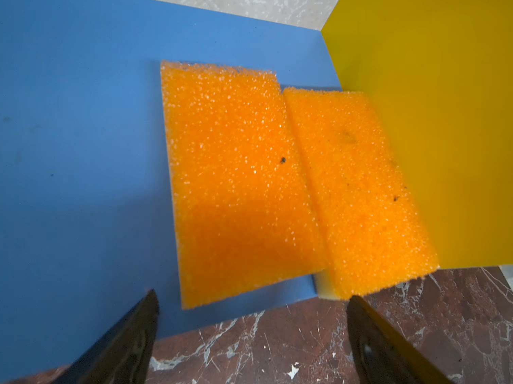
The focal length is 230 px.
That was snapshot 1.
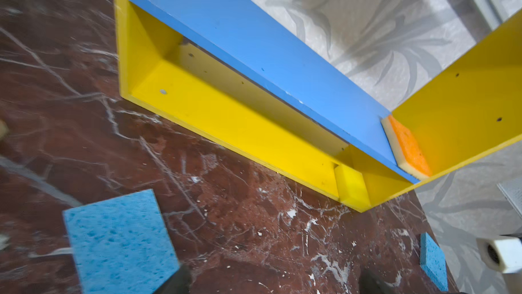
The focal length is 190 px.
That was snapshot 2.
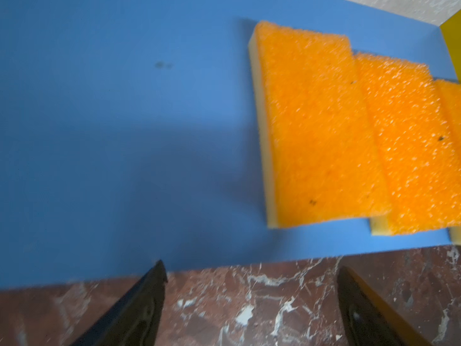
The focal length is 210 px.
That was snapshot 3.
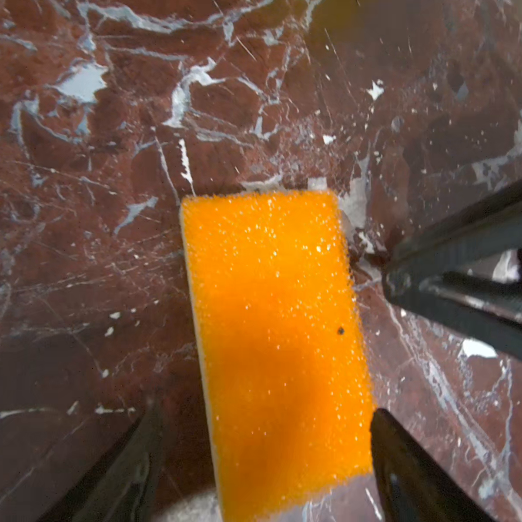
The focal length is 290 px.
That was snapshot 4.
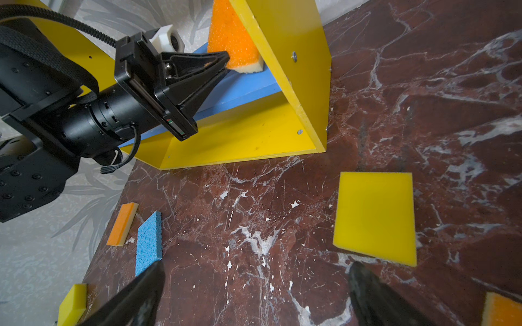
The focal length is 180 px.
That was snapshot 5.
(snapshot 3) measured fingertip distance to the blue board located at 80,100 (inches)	4.7
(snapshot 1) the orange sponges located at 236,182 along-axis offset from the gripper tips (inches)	1.5
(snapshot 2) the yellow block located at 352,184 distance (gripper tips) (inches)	14.9
